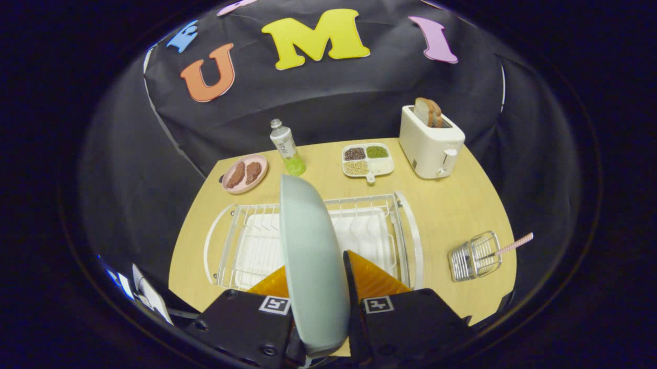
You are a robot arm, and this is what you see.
Find the distance between the pink dish near 245,173 and the camera. In centimeters, please. Answer: Looks like 62.7 centimeters.
If I'm looking through this camera, how far away is the white toaster near 431,142? In centimeters, please. Answer: I'd say 35.8 centimeters.
Which of point 321,112 and the worktop near 462,205 is at the front, depth-wise? Answer: The worktop near 462,205 is closer.
